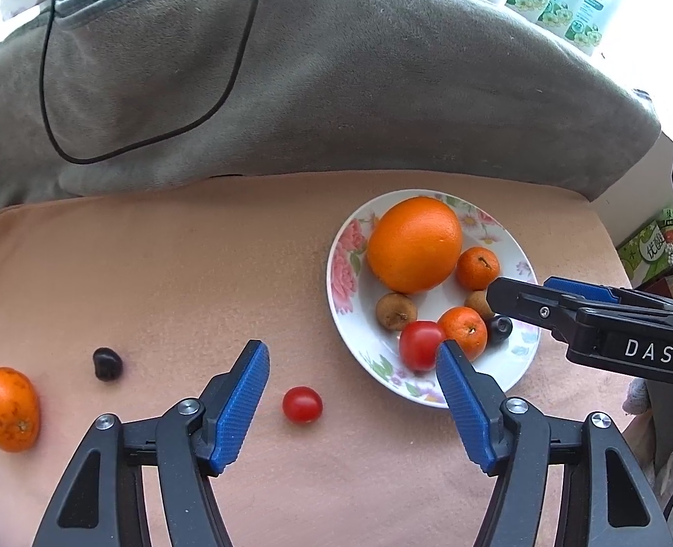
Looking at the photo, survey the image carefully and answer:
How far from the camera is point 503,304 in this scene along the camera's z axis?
139mm

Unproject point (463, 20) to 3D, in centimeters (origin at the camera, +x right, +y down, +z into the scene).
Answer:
(8.3, -17.0, 14.3)

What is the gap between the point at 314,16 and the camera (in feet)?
0.467

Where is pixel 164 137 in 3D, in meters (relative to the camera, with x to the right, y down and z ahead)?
(-0.110, -0.085, 0.161)

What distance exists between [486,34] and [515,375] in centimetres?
24.8

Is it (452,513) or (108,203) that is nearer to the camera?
(452,513)

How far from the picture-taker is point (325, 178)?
0.273 metres

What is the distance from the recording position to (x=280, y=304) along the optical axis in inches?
8.80

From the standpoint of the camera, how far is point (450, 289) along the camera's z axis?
24.2 cm

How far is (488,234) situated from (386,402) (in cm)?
16.9

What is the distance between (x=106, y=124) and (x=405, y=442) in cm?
32.3

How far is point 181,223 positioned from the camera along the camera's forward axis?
241 millimetres

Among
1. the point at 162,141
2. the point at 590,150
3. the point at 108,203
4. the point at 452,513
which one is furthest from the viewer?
the point at 590,150

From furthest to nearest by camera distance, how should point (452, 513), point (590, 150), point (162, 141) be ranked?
point (590, 150), point (162, 141), point (452, 513)

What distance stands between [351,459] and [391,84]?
255 mm

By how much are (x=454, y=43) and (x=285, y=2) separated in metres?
0.115

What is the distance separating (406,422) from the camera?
195 mm

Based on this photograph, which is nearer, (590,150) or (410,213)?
(410,213)

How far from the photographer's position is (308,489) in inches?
6.57

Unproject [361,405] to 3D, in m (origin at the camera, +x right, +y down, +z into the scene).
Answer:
(0.016, 0.091, 0.198)

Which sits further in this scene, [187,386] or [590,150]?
[590,150]

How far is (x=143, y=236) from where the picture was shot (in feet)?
0.756

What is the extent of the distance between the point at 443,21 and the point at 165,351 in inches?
11.72
